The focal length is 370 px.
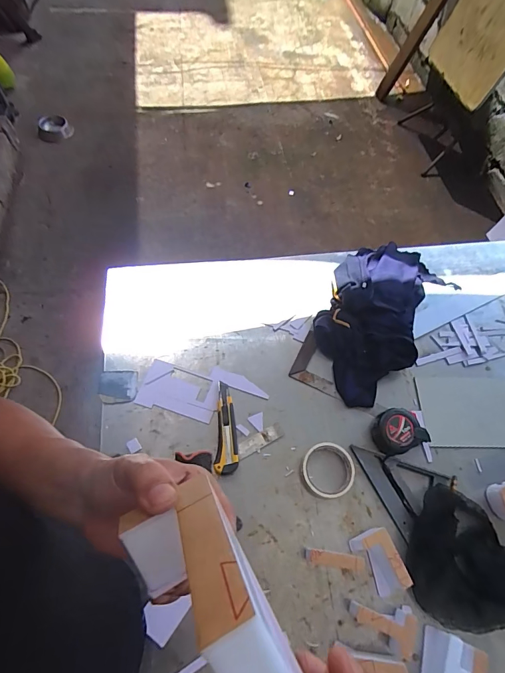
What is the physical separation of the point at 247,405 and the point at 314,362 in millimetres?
166

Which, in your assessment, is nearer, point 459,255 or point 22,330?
point 459,255

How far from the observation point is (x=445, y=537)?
0.60 metres

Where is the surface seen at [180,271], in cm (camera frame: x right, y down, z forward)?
(-17.3, -15.5, 89.5)

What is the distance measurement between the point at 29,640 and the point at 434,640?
1.818ft

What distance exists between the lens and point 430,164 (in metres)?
2.17

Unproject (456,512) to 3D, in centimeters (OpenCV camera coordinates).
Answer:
(35.2, 30.4, 64.5)

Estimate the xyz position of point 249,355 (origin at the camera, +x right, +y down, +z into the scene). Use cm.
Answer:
(-0.6, 3.9, 77.4)

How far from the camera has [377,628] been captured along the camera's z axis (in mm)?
537

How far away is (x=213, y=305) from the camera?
3.122 ft

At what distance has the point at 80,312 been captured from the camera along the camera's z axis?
1711 mm

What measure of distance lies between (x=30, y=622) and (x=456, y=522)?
0.61 metres

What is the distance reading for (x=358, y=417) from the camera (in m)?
0.72

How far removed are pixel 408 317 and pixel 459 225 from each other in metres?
1.55

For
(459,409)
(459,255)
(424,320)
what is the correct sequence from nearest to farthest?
(459,409) → (424,320) → (459,255)

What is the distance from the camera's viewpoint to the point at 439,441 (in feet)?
2.32

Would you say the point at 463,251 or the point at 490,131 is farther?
the point at 490,131

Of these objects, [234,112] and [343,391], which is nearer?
[343,391]

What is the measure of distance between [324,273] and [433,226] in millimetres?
1448

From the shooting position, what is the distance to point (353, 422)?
2.347ft

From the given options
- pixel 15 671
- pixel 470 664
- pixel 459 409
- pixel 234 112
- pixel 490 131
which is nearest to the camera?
pixel 15 671

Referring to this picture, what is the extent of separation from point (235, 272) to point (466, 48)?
1910 millimetres

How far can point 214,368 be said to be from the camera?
751mm
